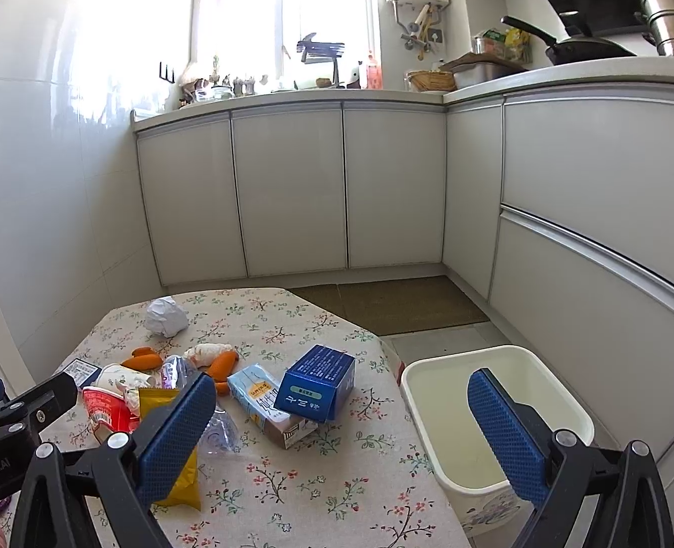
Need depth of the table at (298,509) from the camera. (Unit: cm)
About 22.5 centimetres from the camera.
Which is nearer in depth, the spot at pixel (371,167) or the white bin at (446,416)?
Pretty sure it's the white bin at (446,416).
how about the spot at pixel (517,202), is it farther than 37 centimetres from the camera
Yes.
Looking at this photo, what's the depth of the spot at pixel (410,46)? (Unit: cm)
Its depth is about 135.5 centimetres.
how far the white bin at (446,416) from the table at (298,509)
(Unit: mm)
Approximately 310 millimetres.
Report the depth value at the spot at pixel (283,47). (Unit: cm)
It's roughly 139.7 centimetres from the lens.
